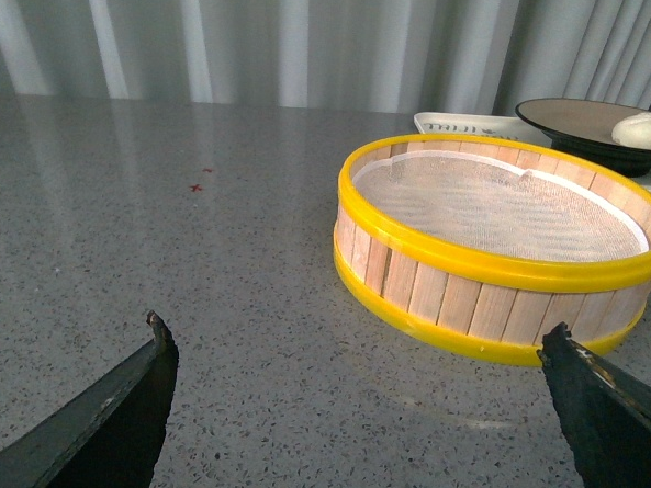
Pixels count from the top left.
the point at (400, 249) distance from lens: 24.4cm
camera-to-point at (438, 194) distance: 37.8cm
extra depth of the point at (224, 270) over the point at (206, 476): 13.5cm
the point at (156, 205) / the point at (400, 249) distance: 25.5cm
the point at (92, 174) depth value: 45.6cm
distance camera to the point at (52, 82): 73.2cm
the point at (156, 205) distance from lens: 40.1cm
